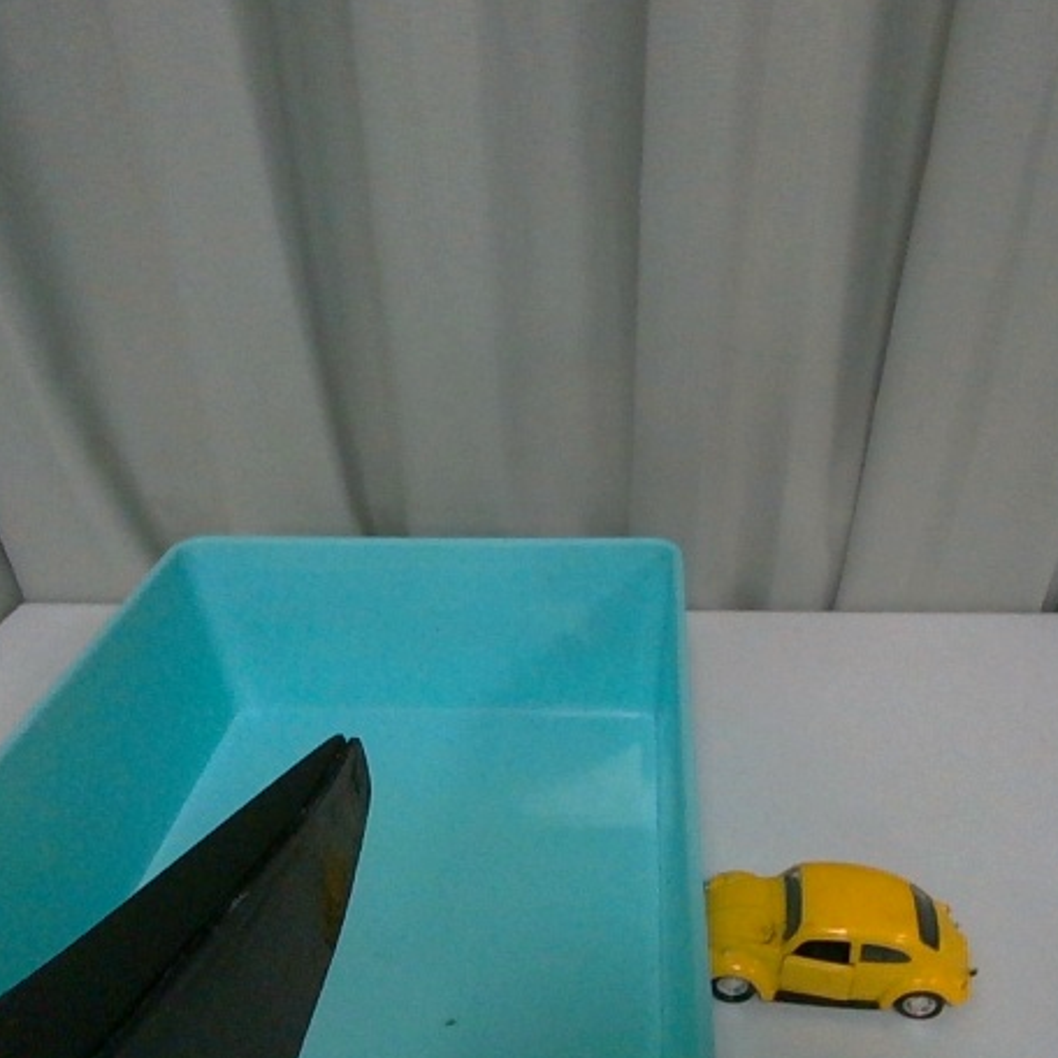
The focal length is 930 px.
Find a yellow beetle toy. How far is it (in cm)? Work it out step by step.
Position in the image: (838, 936)
Endpoints: (834, 1004), (847, 863)
Apparent size = sqrt((847 - 834)^2 + (1004 - 863)^2) = 142 px
Physical size ≈ 5.1 cm
Depth = focal length * physical size / apparent size = 930 * 5.1 / 142 = 33.4 cm
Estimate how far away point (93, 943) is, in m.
0.068
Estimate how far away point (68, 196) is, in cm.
44.3
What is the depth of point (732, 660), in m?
0.539
